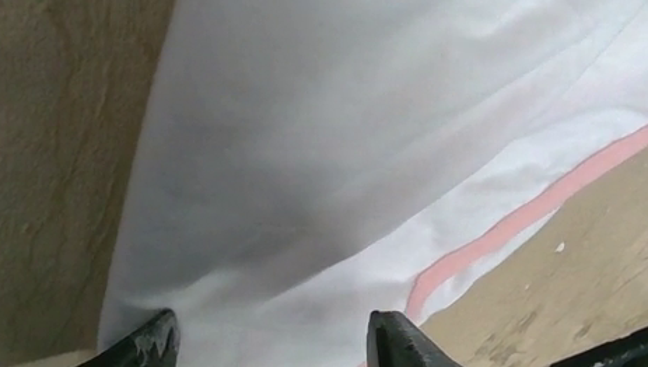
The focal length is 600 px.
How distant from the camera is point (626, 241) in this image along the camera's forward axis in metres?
0.28

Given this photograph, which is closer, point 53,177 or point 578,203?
point 53,177

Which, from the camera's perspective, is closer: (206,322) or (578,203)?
(206,322)

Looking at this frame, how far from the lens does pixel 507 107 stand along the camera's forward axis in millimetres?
166

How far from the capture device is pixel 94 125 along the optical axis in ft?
0.35

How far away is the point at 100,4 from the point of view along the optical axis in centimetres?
9.7

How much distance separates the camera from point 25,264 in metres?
0.12

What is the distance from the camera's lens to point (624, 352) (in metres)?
0.39

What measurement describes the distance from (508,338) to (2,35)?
0.804 ft

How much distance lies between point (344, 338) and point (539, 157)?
86 millimetres

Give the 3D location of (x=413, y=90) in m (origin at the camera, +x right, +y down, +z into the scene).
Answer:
(0.021, -0.022, 0.143)

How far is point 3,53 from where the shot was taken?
93 millimetres

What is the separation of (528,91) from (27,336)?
14.0 cm

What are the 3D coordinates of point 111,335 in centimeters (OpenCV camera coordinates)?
(-5.0, 3.6, 13.8)

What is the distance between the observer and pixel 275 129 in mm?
130

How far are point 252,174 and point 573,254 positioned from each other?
17.4cm

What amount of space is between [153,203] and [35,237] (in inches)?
0.92

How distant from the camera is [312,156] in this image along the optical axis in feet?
0.46

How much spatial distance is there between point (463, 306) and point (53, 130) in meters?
0.17

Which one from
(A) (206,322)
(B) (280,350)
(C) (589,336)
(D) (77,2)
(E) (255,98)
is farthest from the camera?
(C) (589,336)

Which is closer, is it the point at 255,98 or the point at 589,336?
the point at 255,98

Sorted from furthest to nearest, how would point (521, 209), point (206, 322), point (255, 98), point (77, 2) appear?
point (521, 209)
point (206, 322)
point (255, 98)
point (77, 2)

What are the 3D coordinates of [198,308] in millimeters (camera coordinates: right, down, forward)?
(-32, 32, 149)
